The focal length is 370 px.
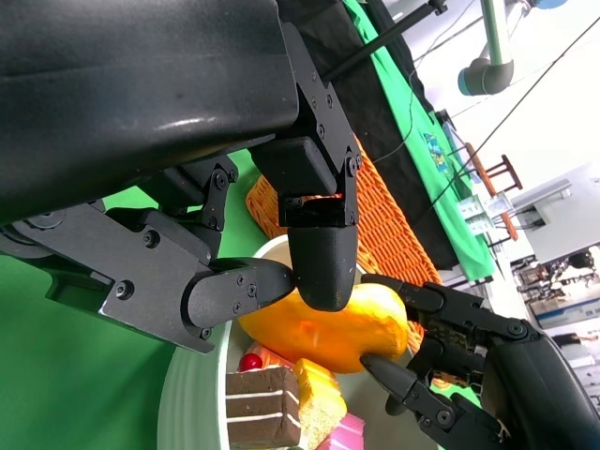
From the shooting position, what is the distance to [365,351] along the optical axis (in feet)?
0.867

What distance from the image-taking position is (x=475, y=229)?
0.996 metres

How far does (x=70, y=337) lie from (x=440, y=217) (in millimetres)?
900

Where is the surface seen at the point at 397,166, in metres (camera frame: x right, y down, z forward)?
(0.233, -0.151, 0.941)

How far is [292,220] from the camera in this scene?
155 millimetres

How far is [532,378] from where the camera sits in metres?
0.203

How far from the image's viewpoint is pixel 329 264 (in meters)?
0.152

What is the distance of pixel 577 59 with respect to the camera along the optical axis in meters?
1.645

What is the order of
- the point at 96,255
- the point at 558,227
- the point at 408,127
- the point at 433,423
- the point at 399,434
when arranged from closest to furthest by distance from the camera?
the point at 96,255 → the point at 433,423 → the point at 399,434 → the point at 408,127 → the point at 558,227

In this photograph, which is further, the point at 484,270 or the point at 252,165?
the point at 484,270

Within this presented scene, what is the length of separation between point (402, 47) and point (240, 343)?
1.156 m

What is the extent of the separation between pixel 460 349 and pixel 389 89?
74.8 cm

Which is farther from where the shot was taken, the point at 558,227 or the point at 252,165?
the point at 558,227

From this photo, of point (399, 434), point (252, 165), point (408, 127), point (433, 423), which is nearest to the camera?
point (433, 423)

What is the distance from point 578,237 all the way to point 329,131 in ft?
4.474

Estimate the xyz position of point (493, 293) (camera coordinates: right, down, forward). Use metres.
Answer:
(0.564, 0.207, 1.106)

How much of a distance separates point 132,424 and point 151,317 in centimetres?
13.4

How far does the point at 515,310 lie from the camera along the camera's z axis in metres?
1.335

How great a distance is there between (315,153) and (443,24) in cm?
176.3

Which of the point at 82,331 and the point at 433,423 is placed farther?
the point at 433,423

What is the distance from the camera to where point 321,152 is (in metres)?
0.127

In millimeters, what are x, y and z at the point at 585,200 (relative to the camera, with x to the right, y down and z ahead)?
(960, -87, 1253)

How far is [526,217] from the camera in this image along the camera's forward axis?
1406 millimetres
